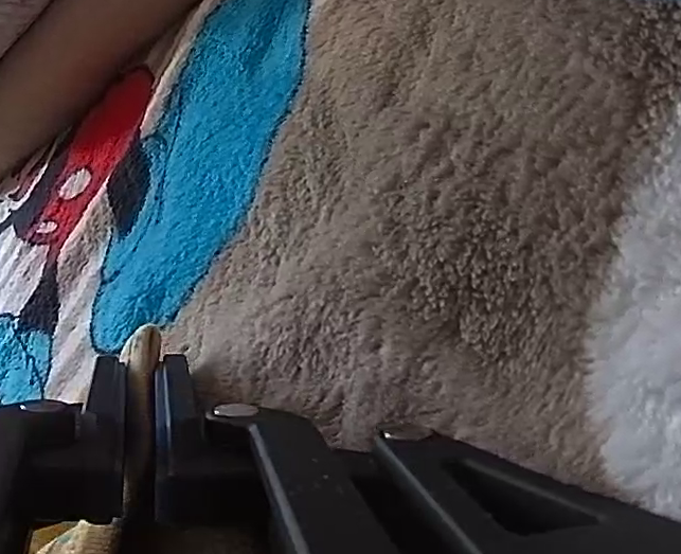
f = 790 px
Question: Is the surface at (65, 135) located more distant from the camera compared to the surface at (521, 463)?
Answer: Yes.

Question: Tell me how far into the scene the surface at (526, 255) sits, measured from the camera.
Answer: I'd estimate 10.0 centimeters.

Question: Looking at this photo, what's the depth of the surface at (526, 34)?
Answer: About 11.2 centimeters.

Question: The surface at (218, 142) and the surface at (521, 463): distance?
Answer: Approximately 11.3 centimeters.

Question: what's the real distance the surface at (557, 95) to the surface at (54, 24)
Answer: Somewhere around 20.4 centimeters.

